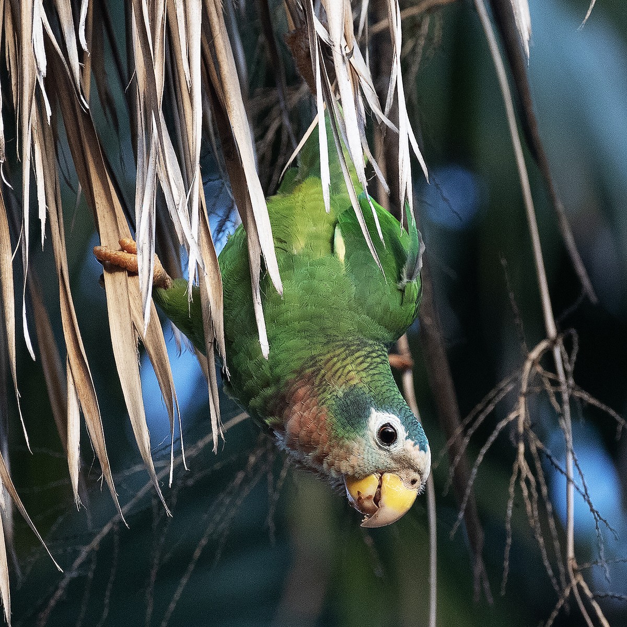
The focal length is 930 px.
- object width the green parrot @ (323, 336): 5.0 inches.
